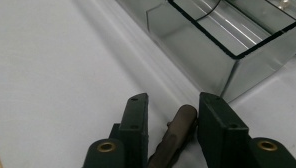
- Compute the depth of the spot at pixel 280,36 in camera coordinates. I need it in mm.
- ~82 millimeters
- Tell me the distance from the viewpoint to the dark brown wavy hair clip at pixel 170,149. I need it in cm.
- ~10.0 centimeters
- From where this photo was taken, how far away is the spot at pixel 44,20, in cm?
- ~16.1 centimeters
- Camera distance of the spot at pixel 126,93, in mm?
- ~123 millimeters
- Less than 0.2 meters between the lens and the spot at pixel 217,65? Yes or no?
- yes
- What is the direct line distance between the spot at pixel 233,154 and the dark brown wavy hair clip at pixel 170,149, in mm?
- ~40 millimeters
